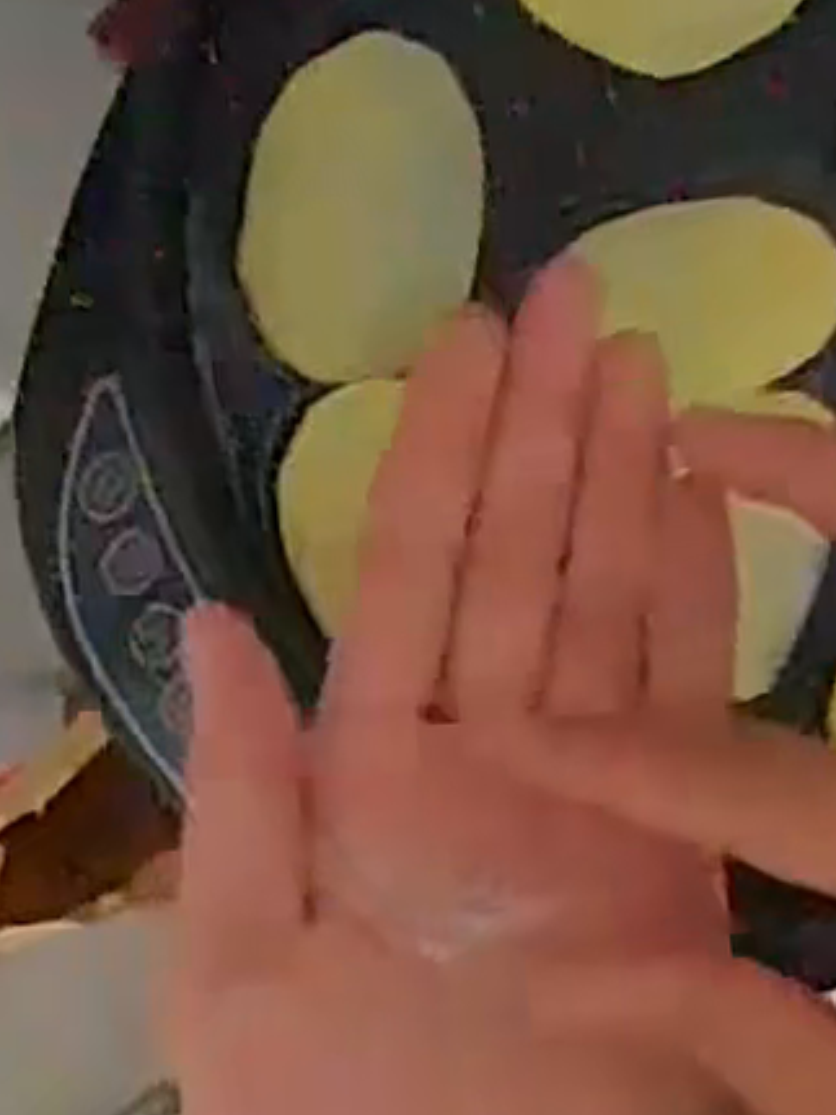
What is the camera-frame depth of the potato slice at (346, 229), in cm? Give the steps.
Opposite edges: (362, 32), (359, 380)
Physical size across the line of sight ≈ 8.4 cm
Size in the image = √((362 - 359)² + (380 - 32)²) = 348 px
Focal length ≈ 1740 px
Depth = focal length · physical size / size in the image = 1740 · 8.4 / 348 = 42.0 cm
